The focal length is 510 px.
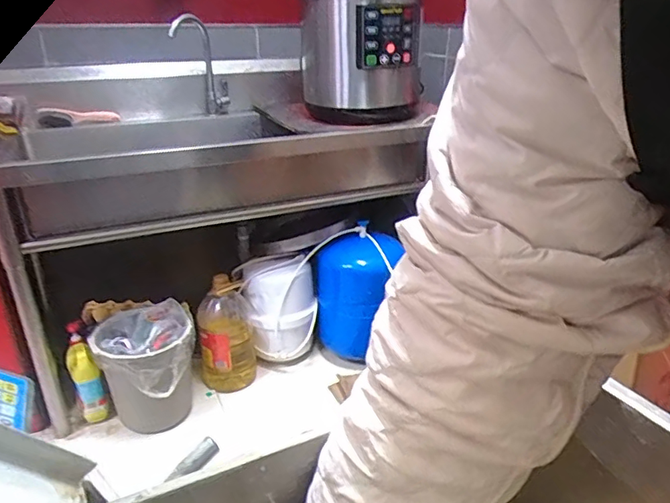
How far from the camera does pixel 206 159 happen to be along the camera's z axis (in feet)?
4.092

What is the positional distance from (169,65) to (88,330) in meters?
0.869

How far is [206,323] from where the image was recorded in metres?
1.539

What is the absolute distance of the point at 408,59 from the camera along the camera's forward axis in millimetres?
1469

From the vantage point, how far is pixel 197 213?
137.4cm

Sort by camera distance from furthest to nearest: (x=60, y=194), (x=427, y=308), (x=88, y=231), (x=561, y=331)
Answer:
(x=88, y=231)
(x=60, y=194)
(x=427, y=308)
(x=561, y=331)

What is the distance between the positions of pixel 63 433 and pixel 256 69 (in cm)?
133.8

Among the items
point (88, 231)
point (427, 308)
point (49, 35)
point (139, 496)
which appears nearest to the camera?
point (427, 308)

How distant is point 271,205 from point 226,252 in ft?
0.899

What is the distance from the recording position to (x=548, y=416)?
8.74 inches

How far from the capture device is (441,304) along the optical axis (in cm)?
21.6

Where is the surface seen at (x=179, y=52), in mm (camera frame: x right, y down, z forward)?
(-513, -657, 1698)

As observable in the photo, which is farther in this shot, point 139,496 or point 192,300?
point 192,300

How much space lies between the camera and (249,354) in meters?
1.653

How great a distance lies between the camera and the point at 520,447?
22.6 centimetres

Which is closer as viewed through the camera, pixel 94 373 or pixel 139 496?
pixel 139 496

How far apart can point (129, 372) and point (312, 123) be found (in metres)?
0.823

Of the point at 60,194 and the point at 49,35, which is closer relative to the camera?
the point at 60,194

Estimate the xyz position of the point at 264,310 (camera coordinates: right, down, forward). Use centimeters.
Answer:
(-22.4, 19.0, 164.3)

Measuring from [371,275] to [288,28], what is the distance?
3.062ft

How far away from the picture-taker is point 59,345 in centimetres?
161.0

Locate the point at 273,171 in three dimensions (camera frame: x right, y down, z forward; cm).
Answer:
(-16.3, -21.1, 135.5)

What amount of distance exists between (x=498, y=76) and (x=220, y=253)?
5.004ft
